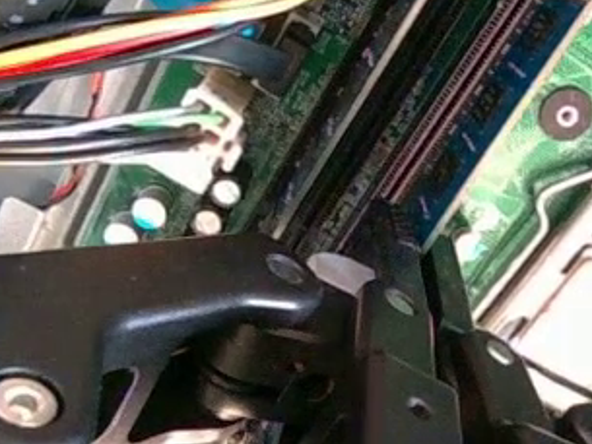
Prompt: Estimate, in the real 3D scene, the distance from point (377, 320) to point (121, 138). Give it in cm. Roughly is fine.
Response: about 6 cm

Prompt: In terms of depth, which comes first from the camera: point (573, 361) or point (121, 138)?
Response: point (121, 138)

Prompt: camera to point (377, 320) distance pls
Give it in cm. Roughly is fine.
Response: about 12 cm

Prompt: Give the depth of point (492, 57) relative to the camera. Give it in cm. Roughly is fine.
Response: about 16 cm

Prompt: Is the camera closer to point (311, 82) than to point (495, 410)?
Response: no

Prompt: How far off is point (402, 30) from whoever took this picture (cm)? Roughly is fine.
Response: about 15 cm

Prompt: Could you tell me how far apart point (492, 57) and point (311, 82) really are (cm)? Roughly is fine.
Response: about 4 cm

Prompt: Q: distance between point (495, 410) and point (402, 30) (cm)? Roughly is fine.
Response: about 7 cm

